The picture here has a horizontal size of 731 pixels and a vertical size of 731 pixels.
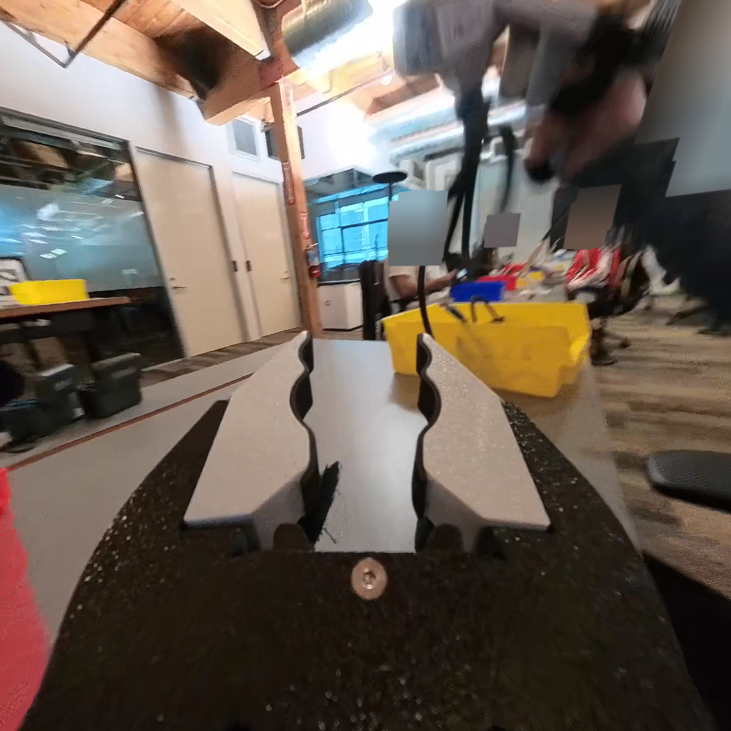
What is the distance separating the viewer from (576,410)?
0.377 meters

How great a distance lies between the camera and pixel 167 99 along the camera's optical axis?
352.6 centimetres

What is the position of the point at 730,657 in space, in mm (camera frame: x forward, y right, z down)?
(147, 175, 140)

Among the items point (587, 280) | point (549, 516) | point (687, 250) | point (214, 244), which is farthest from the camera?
point (214, 244)

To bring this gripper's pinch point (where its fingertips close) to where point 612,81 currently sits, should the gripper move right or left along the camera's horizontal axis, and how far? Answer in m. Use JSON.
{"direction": "right", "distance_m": 0.186}

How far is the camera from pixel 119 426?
1.460 ft

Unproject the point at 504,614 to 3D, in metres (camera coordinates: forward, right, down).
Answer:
(0.046, 0.021, 0.037)

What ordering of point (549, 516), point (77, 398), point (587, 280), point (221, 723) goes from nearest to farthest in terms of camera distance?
point (221, 723) → point (549, 516) → point (77, 398) → point (587, 280)

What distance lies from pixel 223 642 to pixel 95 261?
430.8 cm

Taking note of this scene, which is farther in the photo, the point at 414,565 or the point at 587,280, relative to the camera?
the point at 587,280

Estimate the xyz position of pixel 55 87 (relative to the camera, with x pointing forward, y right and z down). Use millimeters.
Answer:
(2756, -2787, -2499)

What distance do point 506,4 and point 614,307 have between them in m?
3.253

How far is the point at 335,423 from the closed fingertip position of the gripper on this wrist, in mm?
267

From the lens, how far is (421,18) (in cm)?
19.7

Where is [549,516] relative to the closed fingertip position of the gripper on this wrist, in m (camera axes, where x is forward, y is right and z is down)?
(-0.089, 0.037, 0.046)

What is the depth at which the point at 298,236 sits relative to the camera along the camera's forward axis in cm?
370.6

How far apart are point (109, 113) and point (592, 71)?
15.103 ft

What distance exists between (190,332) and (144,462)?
13.881ft

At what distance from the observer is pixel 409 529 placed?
0.749ft

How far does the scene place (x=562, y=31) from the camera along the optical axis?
20.5cm

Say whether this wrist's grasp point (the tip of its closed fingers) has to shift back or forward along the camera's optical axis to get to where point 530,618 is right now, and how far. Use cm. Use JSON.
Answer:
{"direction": "back", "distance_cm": 10.7}

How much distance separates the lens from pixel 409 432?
36.2cm

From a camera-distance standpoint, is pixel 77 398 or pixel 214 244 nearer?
pixel 77 398

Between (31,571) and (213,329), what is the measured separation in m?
4.533

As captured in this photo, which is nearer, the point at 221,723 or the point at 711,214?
the point at 221,723

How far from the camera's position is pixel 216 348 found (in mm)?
4359

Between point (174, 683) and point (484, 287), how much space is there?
1950 mm
